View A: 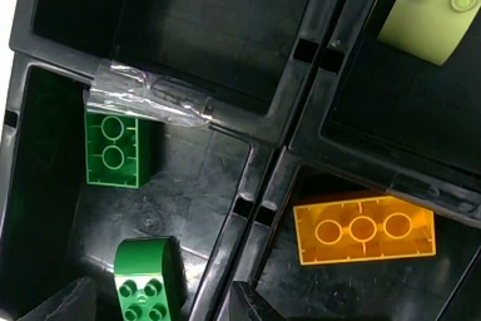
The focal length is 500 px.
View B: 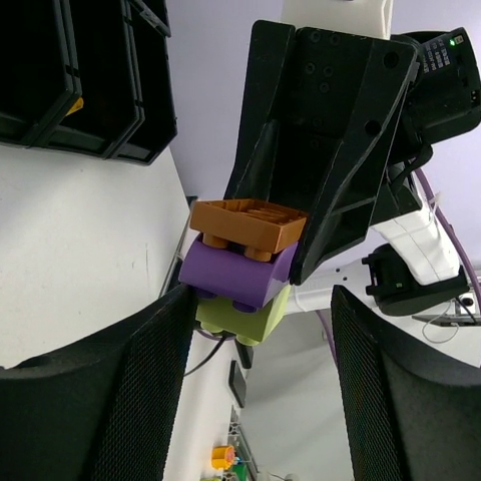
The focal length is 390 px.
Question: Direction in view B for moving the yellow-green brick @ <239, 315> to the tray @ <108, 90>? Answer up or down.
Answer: Up.

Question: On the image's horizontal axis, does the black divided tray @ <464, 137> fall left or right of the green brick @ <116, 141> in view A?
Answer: Right.

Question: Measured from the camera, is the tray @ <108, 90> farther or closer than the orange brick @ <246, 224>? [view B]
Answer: Farther.

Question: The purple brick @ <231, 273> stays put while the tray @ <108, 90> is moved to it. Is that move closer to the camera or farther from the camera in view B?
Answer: Closer.

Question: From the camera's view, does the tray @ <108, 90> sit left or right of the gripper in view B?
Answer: Left.

